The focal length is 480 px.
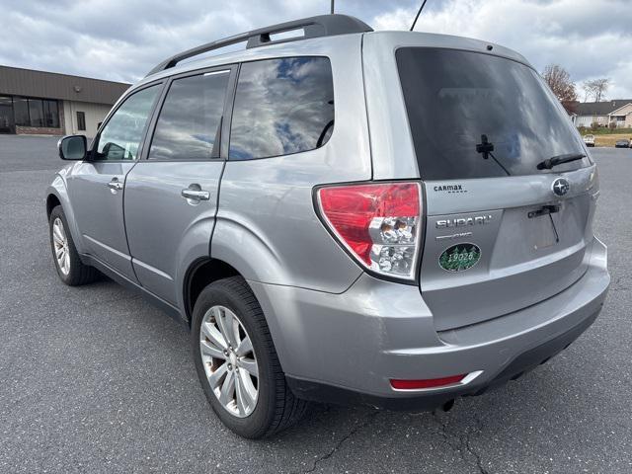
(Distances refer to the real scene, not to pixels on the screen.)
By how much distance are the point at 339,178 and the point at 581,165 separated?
4.43 feet

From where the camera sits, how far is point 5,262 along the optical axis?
17.0ft

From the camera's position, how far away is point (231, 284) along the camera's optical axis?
2236 mm

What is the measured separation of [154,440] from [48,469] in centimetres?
45

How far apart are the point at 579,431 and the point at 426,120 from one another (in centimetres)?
176

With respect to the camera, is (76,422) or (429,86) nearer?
(429,86)

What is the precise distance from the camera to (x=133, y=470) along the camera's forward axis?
213 centimetres

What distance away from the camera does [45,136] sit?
38688 millimetres

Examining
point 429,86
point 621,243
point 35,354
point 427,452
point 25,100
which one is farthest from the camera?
point 25,100

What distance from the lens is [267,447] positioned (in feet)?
7.48

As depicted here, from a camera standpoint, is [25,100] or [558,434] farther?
[25,100]

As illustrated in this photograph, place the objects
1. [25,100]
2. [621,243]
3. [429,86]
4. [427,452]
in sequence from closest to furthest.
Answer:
[429,86] < [427,452] < [621,243] < [25,100]

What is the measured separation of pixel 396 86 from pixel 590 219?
1374mm

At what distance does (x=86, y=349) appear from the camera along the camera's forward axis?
3242mm

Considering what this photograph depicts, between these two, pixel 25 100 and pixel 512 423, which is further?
pixel 25 100

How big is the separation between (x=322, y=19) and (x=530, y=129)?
3.56 ft

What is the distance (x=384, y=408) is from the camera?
1837 mm

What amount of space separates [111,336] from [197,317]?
1305 mm

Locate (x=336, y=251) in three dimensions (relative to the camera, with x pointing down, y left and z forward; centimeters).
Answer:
(5, -7, 177)

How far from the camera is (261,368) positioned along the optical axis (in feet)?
6.92

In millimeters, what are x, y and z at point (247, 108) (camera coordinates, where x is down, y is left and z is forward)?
(-635, 338, 2365)

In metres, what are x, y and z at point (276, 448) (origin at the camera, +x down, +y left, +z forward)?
(1.00, 0.19, 2.27)

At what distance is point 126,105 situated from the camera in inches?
139
